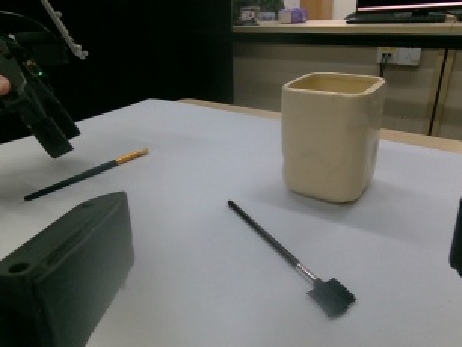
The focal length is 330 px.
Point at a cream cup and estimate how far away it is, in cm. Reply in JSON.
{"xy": [329, 136], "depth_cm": 28.6}
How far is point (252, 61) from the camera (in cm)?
173.5
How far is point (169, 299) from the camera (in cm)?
22.9
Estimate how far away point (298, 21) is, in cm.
179.2
